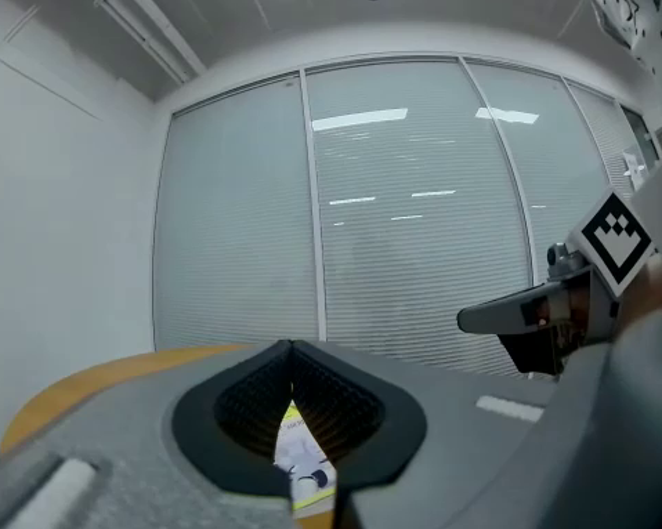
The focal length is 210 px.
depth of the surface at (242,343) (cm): 101
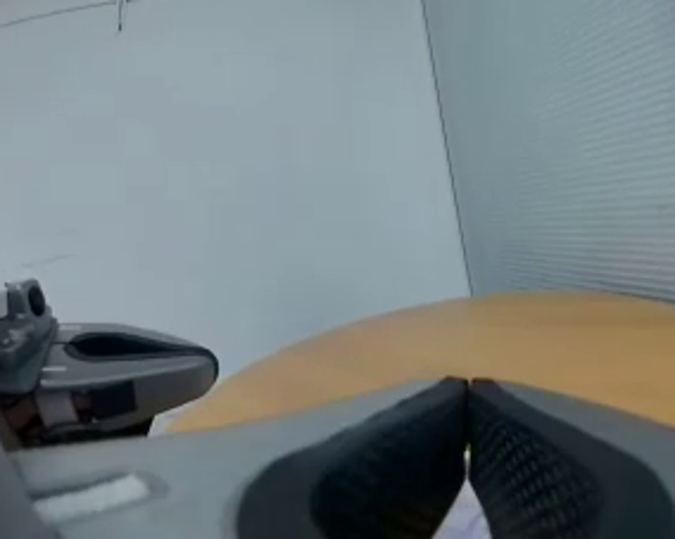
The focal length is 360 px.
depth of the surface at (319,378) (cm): 73
